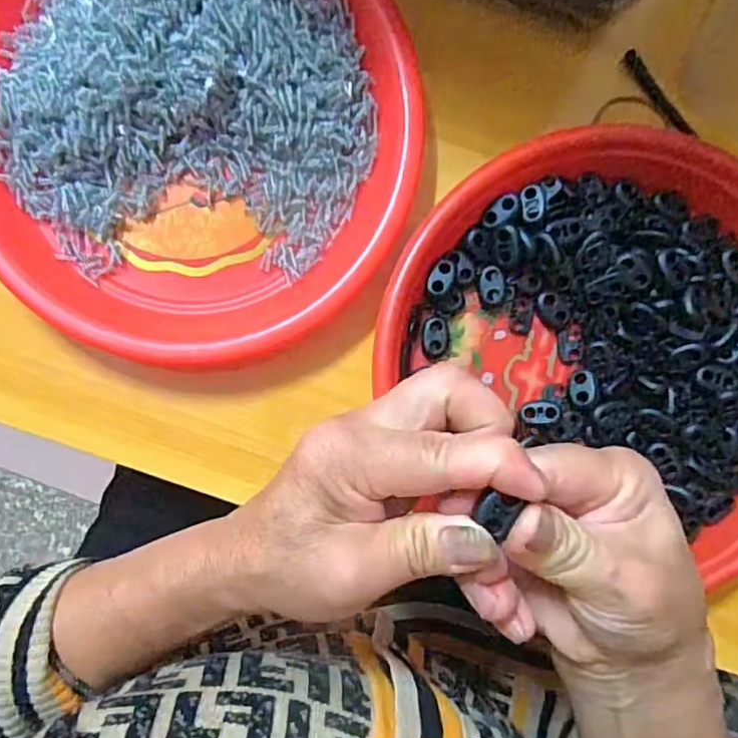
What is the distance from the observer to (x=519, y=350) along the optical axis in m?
0.336

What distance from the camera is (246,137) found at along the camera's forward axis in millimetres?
314

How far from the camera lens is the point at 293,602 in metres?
0.195

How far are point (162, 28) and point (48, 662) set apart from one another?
0.937 feet

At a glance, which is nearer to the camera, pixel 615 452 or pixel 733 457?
pixel 615 452

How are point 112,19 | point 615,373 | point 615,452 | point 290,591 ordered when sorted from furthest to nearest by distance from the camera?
point 615,373 → point 112,19 → point 615,452 → point 290,591

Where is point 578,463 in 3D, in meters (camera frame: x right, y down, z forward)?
(0.074, 0.035, 0.222)

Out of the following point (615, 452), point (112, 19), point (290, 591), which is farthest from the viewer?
point (112, 19)

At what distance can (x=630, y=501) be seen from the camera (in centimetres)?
22.4

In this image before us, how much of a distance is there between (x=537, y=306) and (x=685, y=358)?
0.077m

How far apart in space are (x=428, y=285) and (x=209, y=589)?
18.7 centimetres

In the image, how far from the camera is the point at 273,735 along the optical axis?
186mm

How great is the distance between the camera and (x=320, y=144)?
1.040 ft

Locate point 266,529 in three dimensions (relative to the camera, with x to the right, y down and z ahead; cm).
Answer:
(-3.6, 5.6, 19.9)

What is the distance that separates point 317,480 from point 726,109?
0.321 metres

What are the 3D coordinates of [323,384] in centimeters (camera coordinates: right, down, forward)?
(-2.6, 1.0, 32.7)

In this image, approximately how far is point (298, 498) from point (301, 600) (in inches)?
1.36

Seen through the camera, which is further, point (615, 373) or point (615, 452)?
point (615, 373)

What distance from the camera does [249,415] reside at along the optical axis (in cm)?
32.2

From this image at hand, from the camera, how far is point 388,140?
0.324 meters

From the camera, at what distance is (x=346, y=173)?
0.323 m

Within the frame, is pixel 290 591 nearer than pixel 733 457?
Yes

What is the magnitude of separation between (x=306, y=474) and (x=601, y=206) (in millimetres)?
232
